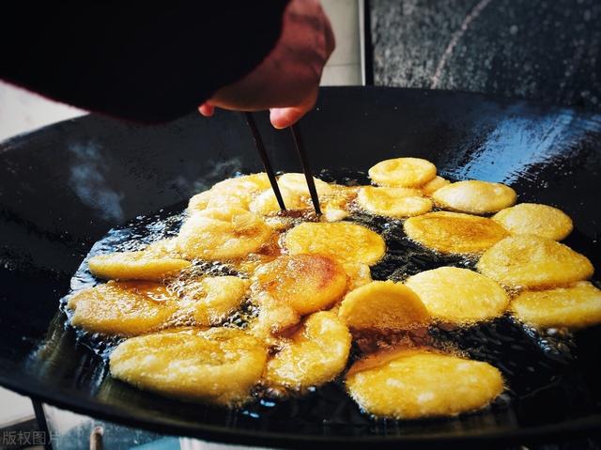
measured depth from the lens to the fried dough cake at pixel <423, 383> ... 48.0 cm
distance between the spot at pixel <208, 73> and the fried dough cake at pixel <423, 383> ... 21.9 cm
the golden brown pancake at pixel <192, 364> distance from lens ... 49.5 cm
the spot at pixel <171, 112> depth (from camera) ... 44.2 cm
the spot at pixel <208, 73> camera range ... 43.9 cm
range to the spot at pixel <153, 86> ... 43.5 cm
